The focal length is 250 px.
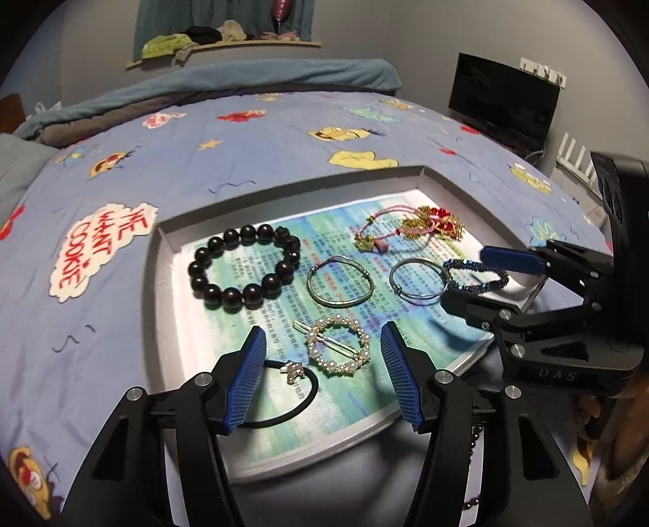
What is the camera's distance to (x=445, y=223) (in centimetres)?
23.2

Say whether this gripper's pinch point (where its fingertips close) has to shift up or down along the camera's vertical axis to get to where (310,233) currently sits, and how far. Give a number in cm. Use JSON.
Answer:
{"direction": "up", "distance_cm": 6.5}

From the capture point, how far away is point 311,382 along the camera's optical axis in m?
0.131

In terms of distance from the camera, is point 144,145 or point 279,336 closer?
point 279,336

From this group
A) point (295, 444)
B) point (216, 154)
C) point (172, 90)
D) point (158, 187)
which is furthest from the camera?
point (172, 90)

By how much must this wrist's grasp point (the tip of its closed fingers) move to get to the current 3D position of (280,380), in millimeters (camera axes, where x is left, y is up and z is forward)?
(25, -29, 0)

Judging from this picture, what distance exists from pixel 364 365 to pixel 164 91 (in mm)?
1051

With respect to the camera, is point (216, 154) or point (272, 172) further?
point (216, 154)

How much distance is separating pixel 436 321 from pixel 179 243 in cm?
21.6

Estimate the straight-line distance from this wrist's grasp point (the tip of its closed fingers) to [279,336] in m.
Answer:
0.036

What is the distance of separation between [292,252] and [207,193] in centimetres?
15.3

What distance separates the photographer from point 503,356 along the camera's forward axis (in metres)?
0.090

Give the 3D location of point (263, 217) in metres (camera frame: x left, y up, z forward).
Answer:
(0.055, 0.046, 0.217)

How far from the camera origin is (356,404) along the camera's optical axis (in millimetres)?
123

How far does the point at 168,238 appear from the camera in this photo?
0.597ft

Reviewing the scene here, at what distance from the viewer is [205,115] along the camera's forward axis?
21.32 inches

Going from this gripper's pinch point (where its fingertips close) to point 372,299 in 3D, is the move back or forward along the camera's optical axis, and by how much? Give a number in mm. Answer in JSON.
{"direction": "forward", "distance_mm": 45}

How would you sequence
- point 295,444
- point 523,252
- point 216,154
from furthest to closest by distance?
1. point 216,154
2. point 523,252
3. point 295,444

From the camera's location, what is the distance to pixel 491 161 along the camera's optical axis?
443 mm

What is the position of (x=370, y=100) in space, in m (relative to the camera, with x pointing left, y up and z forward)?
(-0.171, 0.615, 0.761)

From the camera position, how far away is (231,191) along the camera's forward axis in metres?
0.262

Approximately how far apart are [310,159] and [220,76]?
0.799 m

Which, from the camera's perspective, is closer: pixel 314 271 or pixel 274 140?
pixel 314 271

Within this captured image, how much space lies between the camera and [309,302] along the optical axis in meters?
0.171

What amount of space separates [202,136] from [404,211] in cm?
41.9

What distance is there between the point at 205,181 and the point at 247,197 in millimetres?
128

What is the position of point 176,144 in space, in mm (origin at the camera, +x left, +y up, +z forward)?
(291, 243, 386)
